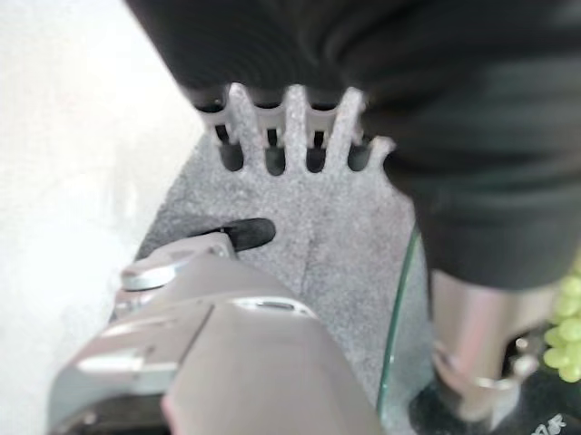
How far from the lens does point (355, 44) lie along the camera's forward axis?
2.44 inches

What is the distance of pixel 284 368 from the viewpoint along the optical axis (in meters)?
0.11

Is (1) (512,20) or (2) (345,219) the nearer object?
(1) (512,20)

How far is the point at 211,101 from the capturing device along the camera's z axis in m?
0.12

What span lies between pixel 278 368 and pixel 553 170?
0.11m

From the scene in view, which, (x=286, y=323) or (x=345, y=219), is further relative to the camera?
(x=345, y=219)

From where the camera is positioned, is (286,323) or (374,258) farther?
(374,258)

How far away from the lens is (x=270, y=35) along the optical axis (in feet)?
0.25

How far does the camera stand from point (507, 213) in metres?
0.07

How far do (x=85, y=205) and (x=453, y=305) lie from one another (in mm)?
696

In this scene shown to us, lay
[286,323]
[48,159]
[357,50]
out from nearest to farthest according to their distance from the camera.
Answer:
[357,50], [286,323], [48,159]

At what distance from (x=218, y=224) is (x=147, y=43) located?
417 millimetres

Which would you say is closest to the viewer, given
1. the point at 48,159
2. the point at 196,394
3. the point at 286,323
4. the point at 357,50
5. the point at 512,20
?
the point at 512,20

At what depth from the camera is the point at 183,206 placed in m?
0.60

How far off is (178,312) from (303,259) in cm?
50.2

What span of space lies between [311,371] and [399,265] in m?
0.62

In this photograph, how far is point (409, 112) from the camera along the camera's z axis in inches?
1.86

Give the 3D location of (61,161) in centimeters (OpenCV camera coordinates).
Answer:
(-48.7, -14.7, 58.1)

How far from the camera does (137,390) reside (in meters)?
0.09

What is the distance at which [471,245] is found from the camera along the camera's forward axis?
0.08m

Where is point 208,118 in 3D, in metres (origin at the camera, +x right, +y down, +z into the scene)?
(-0.045, -0.057, 0.141)

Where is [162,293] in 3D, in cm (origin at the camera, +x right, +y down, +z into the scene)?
(-9.2, 4.1, 19.2)

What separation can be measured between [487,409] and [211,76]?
0.20 m
